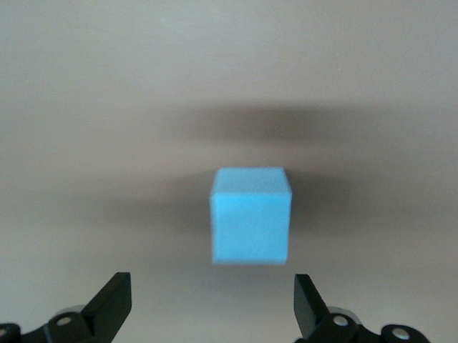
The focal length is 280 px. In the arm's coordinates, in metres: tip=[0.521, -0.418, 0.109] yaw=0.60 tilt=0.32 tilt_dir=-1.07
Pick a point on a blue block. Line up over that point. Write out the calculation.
Blue block: at (250, 198)
Spot straight below the gripper: (219, 232)
Error right in the picture: about 0.024 m
Error up in the picture: about 0.027 m
Picture right, in the arm's axes = (cos(yaw), sin(yaw)) = (cos(0.60), sin(0.60)) = (0.825, 0.565)
Picture up, in the arm's axes = (-sin(yaw), cos(yaw)) = (-0.565, 0.825)
Move = error right * picture right + error up * picture up = 0.024 * (0.825, 0.565) + 0.027 * (-0.565, 0.825) = (0.005, 0.036) m
Target = tip + move = (0.521, -0.418) + (0.005, 0.036) = (0.526, -0.382) m
Distance to move = sqrt(0.005^2 + 0.036^2) = 0.036 m
Lined up already (within 0.02 m)? 0.036 >= 0.02, so no
